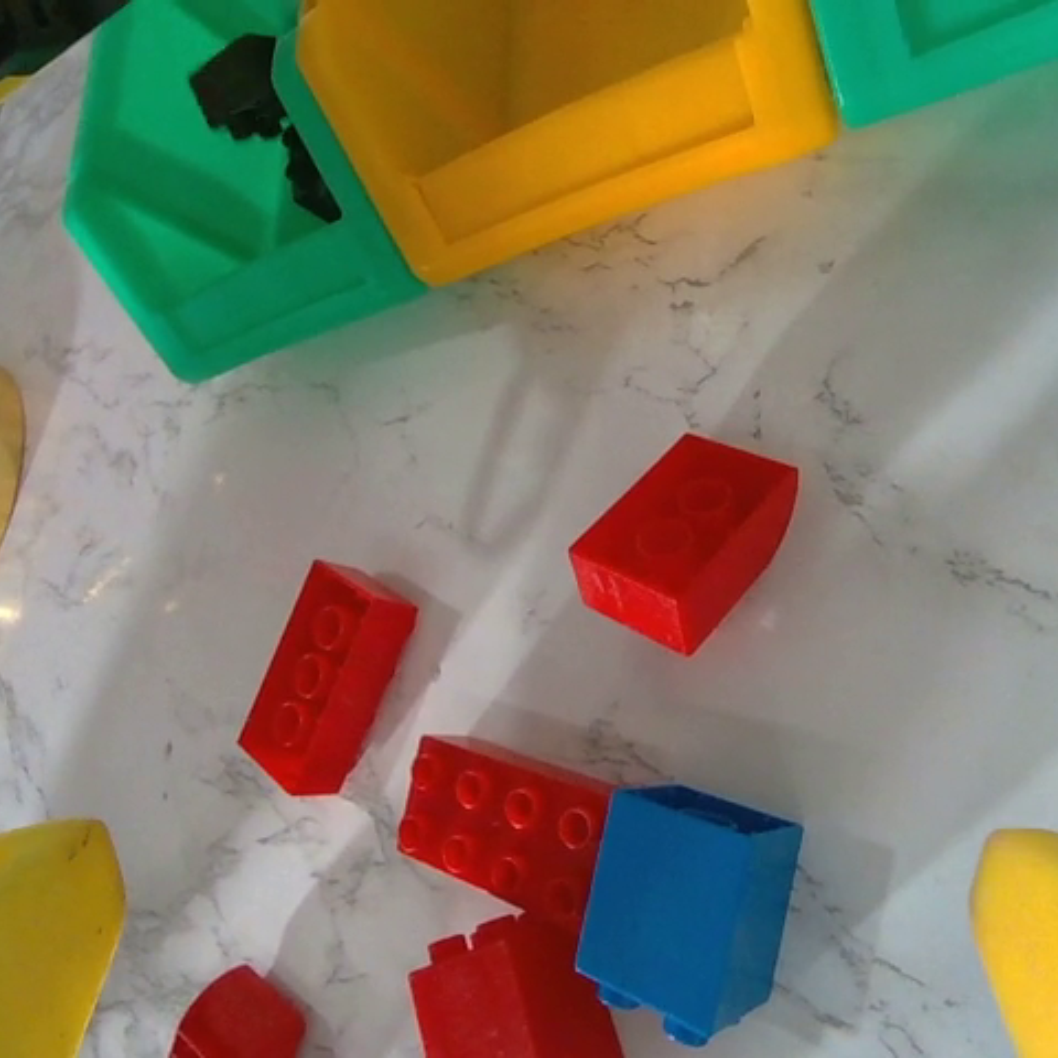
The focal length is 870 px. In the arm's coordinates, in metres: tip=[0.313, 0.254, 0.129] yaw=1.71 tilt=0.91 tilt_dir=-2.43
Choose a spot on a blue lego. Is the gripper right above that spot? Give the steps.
Blue lego: at (686, 904)
Spot straight below the gripper: (859, 836)
Offset right in the image ≈ -0.025 m
Offset up in the image ≈ -0.013 m
Image right, in the arm's axes = (cos(yaw), sin(yaw)) = (cos(1.71), sin(1.71)) = (-0.139, 0.990)
Image up, in the arm's axes = (-sin(yaw), cos(yaw)) = (-0.990, -0.139)
Move = offset right * image right + offset up * image up = -0.025 * (-0.139, 0.990) + (-0.013) * (-0.990, -0.139) = (0.016, -0.023) m
Target = tip + move = (0.313, 0.254) + (0.016, -0.023) = (0.329, 0.231) m
Distance to move = sqrt(0.016^2 + (-0.023)^2) = 0.028 m
Lined up (within 0.02 m)? 0.028 >= 0.02, so no
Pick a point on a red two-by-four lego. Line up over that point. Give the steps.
Red two-by-four lego: at (488, 812)
Spot straight below the gripper: (859, 836)
Offset right in the image ≈ -0.083 m
Offset up in the image ≈ 0.005 m
Image right, in the arm's axes = (cos(yaw), sin(yaw)) = (cos(1.71), sin(1.71)) = (-0.139, 0.990)
Image up, in the arm's axes = (-sin(yaw), cos(yaw)) = (-0.990, -0.139)
Move = offset right * image right + offset up * image up = -0.083 * (-0.139, 0.990) + 0.005 * (-0.990, -0.139) = (0.007, -0.083) m
Target = tip + move = (0.313, 0.254) + (0.007, -0.083) = (0.320, 0.171) m
Distance to move = sqrt(0.007^2 + (-0.083)^2) = 0.083 m
Already lined up (within 0.02 m)? 0.083 >= 0.02, so no
